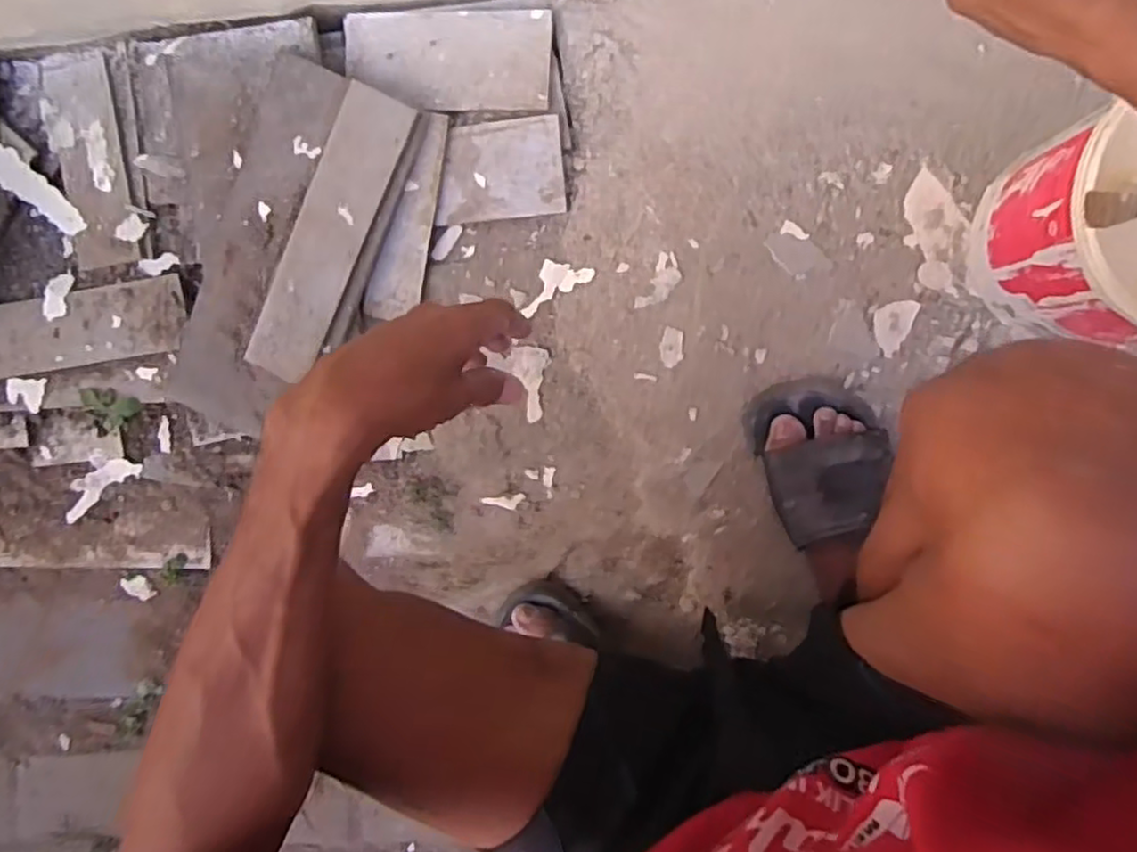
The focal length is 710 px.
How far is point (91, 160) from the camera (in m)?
0.695
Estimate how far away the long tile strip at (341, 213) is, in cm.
66.0
